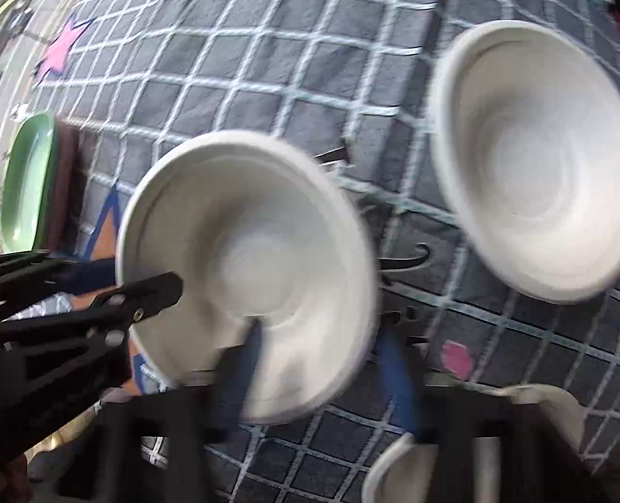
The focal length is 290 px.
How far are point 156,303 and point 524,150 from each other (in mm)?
199

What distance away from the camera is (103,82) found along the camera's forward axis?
18.6 cm

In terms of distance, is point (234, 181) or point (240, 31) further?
point (240, 31)

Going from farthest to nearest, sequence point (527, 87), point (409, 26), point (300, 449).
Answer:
point (300, 449) > point (409, 26) > point (527, 87)

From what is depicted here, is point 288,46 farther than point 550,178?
Yes

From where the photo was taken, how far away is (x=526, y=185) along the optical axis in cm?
12.2

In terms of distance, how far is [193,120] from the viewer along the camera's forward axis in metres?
0.166

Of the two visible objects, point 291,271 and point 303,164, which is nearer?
point 303,164

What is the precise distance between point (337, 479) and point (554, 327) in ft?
0.588

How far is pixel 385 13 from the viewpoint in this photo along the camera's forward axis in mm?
135

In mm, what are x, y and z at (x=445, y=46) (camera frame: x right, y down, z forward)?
(82, -125, 131)

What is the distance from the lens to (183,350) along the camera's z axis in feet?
0.462

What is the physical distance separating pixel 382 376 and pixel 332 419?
0.044 m

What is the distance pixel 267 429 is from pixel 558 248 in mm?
206

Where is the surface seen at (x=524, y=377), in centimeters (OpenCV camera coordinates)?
(13.4, 8.0, 13.4)

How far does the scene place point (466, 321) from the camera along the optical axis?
5.54 inches

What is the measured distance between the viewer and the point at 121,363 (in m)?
0.076

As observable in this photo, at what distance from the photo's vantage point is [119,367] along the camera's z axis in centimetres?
7.5

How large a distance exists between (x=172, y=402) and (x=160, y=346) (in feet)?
0.272

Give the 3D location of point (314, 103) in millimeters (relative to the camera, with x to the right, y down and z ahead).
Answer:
(2, -83, 149)

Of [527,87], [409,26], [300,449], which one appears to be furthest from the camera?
[300,449]

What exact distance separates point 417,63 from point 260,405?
201 mm

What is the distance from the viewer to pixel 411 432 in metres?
0.064
